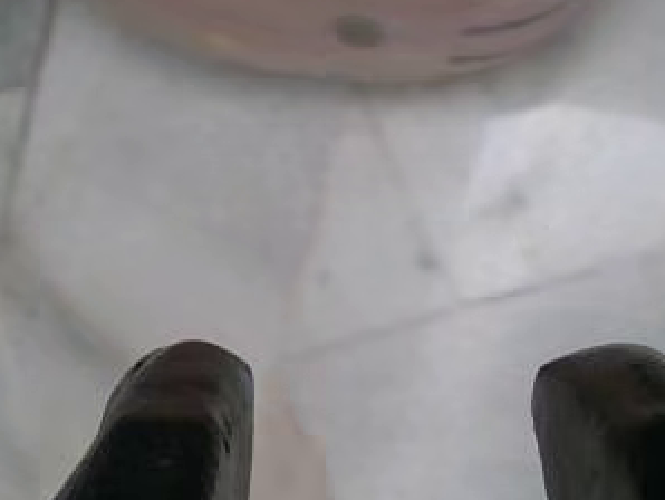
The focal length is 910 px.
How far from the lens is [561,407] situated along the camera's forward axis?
0.094m

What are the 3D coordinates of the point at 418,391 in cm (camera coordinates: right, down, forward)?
(6.0, 10.0, 63.4)

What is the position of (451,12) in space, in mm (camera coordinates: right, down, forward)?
(59, -117, 460)

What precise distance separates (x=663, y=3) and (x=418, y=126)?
6.93 inches

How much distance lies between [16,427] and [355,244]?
1.057 ft

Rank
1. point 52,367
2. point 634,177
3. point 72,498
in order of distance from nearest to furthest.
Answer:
point 72,498, point 634,177, point 52,367

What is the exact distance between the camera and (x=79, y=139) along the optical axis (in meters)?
0.711

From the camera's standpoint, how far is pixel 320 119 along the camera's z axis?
0.658m

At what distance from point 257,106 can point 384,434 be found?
25.5cm

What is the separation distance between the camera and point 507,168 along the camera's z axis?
624mm

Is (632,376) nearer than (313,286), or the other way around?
(632,376)

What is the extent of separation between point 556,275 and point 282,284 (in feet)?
0.639

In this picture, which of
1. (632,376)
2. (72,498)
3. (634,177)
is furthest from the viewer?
(634,177)

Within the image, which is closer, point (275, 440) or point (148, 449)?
point (148, 449)

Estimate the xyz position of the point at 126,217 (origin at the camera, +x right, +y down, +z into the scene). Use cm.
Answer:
(-15.8, -2.4, 69.8)

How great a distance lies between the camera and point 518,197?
0.621 m

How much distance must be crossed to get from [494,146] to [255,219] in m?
0.179

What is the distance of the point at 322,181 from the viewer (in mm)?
657

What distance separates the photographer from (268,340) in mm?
664

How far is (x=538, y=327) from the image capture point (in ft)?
2.018

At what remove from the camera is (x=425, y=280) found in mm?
636

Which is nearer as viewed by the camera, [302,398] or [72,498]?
[72,498]

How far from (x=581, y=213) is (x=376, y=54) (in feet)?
0.620
